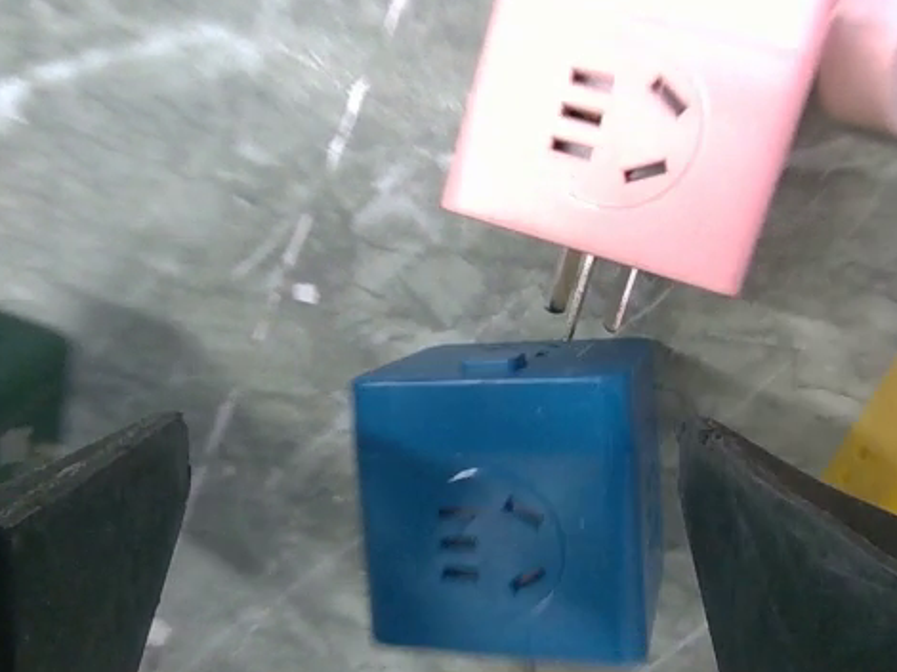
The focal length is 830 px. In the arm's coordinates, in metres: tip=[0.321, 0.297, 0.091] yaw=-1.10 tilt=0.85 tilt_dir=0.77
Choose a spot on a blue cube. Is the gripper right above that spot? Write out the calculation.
Blue cube: at (504, 426)
Where the gripper would land: (460, 414)
Error right in the picture ≈ 0.009 m
Error up in the picture ≈ -0.002 m
Picture right, in the arm's axes = (cos(yaw), sin(yaw)) = (cos(-1.10), sin(-1.10)) = (0.454, -0.891)
Picture up, in the arm's axes = (-sin(yaw), cos(yaw)) = (0.891, 0.454)
Move = error right × picture right + error up × picture up = 0.009 × (0.454, -0.891) + (-0.002) × (0.891, 0.454) = (0.002, -0.009) m
Goal = tip + move = (0.321, 0.297) + (0.002, -0.009) = (0.323, 0.288) m
Length of the move = √(0.002² + (-0.009)²) = 0.009 m
Lined up (within 0.02 m)? 0.009 < 0.02, so yes
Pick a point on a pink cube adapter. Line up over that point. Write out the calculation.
Pink cube adapter: at (657, 29)
Where the gripper would land: (460, 414)
Error right in the picture ≈ 0.038 m
Error up in the picture ≈ 0.072 m
Picture right, in the arm's axes = (cos(yaw), sin(yaw)) = (cos(-1.10), sin(-1.10)) = (0.454, -0.891)
Picture up, in the arm's axes = (-sin(yaw), cos(yaw)) = (0.891, 0.454)
Move = error right × picture right + error up × picture up = 0.038 × (0.454, -0.891) + 0.072 × (0.891, 0.454) = (0.081, -0.001) m
Goal = tip + move = (0.321, 0.297) + (0.081, -0.001) = (0.402, 0.296) m
Length of the move = √(0.081² + (-0.001)²) = 0.081 m
Lined up before moving (within 0.02 m)? 0.081 ≥ 0.02, so no
